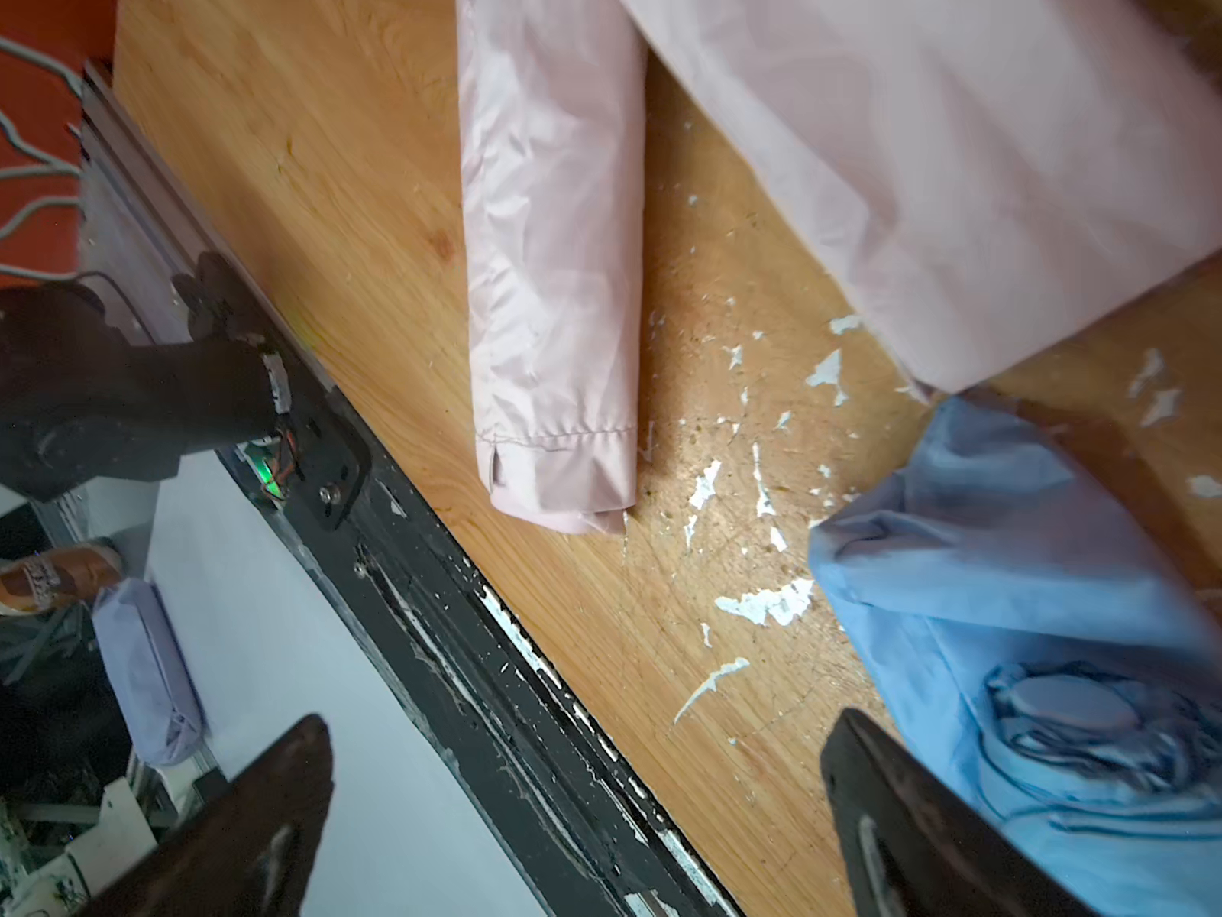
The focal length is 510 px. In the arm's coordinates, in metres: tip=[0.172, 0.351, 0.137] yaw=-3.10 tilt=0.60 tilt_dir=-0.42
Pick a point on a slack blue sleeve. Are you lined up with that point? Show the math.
Slack blue sleeve: pixel (977, 515)
Where the gripper would land if lowered vertically: (755, 529)
Gap right in the picture ≈ 0.062 m
Gap up in the picture ≈ 0.026 m
Picture right, in the arm's axes = (cos(yaw), sin(yaw)) = (cos(-3.10), sin(-3.10)) = (-0.999, -0.042)
Picture up, in the arm's axes = (-sin(yaw), cos(yaw)) = (0.042, -0.999)
Move = gap right × picture right + gap up × picture up = 0.062 × (-0.999, -0.042) + 0.026 × (0.042, -0.999) = (-0.061, -0.029) m
Goal = tip + move = (0.172, 0.351) + (-0.061, -0.029) = (0.111, 0.322) m
Distance to move = √((-0.061)² + (-0.029)²) = 0.068 m
Lined up (within 0.02 m)? 0.068 ≥ 0.02, so no
